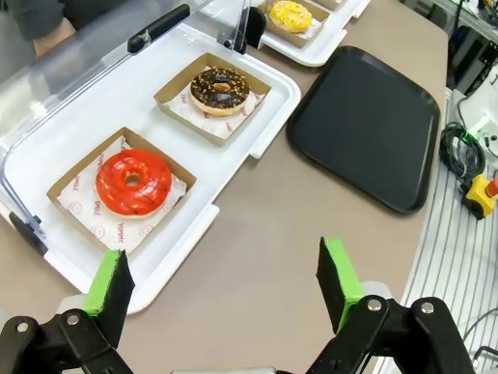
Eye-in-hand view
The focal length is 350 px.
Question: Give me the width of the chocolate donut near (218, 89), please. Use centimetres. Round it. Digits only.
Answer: 9

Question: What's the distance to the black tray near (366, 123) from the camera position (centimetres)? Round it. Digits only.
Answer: 59

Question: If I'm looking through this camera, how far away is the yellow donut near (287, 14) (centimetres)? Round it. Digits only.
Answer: 69

